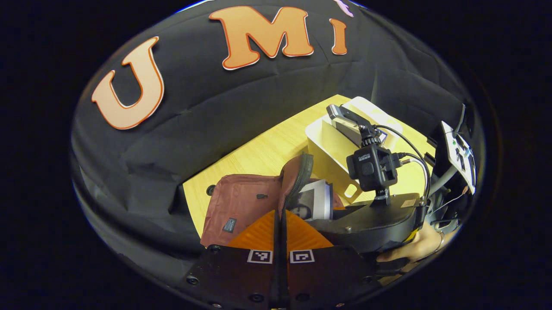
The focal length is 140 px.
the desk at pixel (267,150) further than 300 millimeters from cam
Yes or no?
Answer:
Yes.
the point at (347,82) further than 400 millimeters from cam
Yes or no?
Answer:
Yes.
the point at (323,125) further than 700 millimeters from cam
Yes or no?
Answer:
No.
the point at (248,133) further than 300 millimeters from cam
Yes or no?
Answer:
Yes.
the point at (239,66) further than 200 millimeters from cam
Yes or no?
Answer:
Yes.
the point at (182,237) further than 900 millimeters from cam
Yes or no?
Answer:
No.
